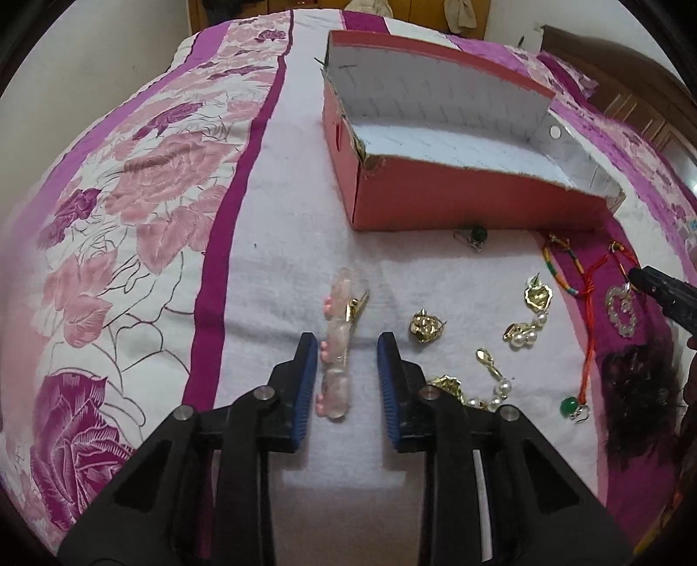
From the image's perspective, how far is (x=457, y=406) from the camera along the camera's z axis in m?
0.068

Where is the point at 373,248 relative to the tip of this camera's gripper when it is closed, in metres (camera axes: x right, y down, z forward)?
(0.015, -0.049, 0.004)

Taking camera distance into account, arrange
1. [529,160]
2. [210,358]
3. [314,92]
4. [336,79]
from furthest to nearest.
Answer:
[314,92] → [529,160] → [336,79] → [210,358]

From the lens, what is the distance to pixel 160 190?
15.9cm

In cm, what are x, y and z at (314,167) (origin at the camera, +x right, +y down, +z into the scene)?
(-2.0, -7.5, 17.1)

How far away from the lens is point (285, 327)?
10.9 centimetres

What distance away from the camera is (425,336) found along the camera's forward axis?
0.109 m

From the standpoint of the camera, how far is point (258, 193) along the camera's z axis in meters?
0.155

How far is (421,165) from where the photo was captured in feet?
0.347

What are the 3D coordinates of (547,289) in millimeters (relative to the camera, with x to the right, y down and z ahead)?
(119, 7, 123)

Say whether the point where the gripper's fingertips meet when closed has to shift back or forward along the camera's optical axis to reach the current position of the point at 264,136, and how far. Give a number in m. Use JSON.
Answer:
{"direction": "forward", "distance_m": 0.063}

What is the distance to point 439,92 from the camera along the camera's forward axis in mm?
211

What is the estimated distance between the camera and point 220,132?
19.5 cm

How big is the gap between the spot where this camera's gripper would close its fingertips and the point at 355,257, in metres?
0.045

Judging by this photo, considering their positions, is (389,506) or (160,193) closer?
(389,506)

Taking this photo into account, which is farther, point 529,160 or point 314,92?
point 314,92

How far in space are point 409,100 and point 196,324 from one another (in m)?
0.262

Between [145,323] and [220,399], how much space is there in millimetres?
55

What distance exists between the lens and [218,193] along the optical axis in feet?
0.511

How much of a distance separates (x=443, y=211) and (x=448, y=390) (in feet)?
0.292

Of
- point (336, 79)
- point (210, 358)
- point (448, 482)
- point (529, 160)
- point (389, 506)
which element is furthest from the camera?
point (529, 160)

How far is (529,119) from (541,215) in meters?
0.199

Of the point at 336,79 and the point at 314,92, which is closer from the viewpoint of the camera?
the point at 336,79

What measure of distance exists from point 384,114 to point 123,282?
262 millimetres

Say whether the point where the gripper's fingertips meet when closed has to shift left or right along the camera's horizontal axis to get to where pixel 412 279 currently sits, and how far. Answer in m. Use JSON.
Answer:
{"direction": "right", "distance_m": 0.033}

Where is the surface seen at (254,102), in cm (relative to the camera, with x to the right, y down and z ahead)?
(-9.7, -19.0, 23.3)

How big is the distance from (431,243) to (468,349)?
0.198 feet
